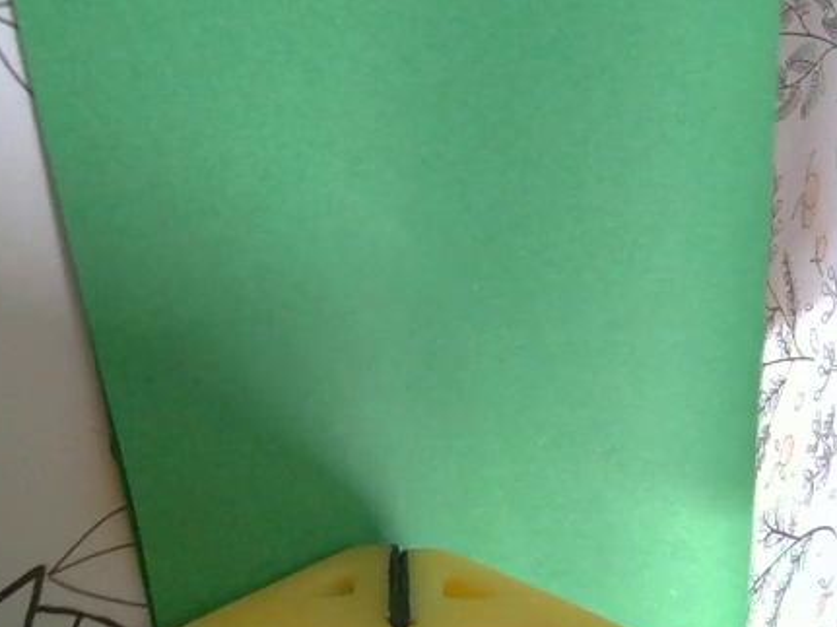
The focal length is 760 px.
How far must the end effector move forward until its tips are level with the green paper at (412, 193)? In centimeters, please.
Answer: around 1.6 cm
Please give the horizontal and the vertical move that line up the jaws with the green paper at (412, 193). In centimeters, please.
Answer: right 0.2 cm and up 4.6 cm
